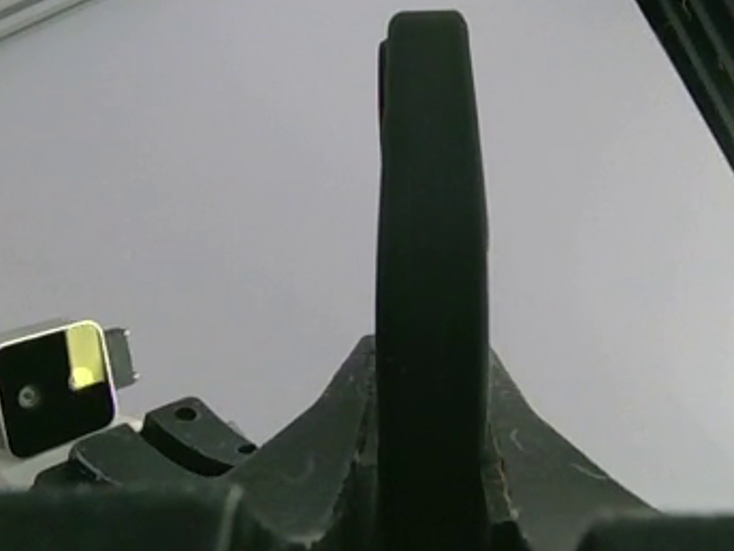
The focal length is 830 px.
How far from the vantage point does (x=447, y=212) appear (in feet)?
0.299

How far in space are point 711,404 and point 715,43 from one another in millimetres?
2006

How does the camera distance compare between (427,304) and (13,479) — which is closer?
(427,304)

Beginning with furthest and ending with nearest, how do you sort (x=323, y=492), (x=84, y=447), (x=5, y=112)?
(x=5, y=112), (x=84, y=447), (x=323, y=492)

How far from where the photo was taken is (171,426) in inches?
11.55

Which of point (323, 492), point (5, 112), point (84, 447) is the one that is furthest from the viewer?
point (5, 112)

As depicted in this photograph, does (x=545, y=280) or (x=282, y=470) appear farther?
(x=545, y=280)

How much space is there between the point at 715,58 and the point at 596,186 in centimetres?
199.6

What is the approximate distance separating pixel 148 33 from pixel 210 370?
0.339 metres

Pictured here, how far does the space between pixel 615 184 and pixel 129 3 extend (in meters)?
0.533

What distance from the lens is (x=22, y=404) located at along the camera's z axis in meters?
0.302

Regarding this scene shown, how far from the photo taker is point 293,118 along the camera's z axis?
0.849 metres

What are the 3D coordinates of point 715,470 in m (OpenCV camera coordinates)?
(0.376, 0.211, 0.870)

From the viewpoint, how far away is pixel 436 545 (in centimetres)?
9.1

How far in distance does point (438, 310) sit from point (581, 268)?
0.809 m

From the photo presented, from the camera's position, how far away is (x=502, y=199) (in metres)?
0.863

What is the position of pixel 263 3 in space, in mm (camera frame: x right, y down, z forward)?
(-105, -278, 854)

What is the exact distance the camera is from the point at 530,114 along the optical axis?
2.857 ft

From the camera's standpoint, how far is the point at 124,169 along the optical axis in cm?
83.1

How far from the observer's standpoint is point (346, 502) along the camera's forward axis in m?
0.077

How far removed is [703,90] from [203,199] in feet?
7.690

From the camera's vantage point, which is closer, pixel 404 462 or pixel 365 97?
pixel 404 462

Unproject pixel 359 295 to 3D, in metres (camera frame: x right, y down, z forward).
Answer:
(-0.006, 0.020, 0.846)
